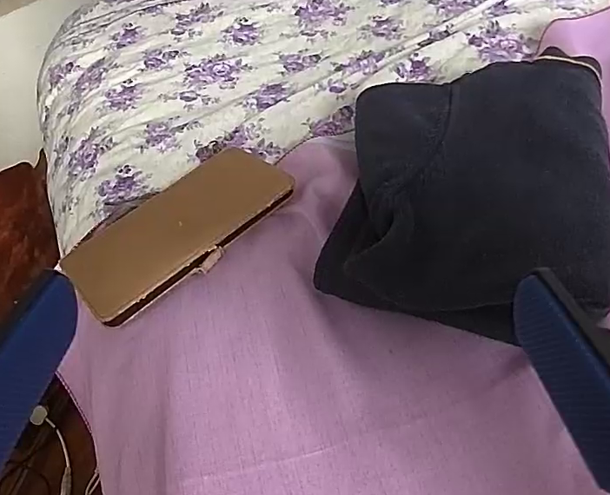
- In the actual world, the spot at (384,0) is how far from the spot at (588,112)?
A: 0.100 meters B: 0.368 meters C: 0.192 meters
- B
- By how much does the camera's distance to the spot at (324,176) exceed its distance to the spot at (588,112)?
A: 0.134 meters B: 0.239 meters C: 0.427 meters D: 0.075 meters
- D
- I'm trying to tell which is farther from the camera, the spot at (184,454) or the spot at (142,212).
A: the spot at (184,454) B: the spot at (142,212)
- B
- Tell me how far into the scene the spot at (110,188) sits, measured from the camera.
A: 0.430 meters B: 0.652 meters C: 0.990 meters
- A
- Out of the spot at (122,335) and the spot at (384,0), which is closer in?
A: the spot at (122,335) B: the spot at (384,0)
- A
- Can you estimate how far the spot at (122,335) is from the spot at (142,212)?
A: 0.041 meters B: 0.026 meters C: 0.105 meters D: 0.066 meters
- C
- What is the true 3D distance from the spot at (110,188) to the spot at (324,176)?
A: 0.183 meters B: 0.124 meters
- A
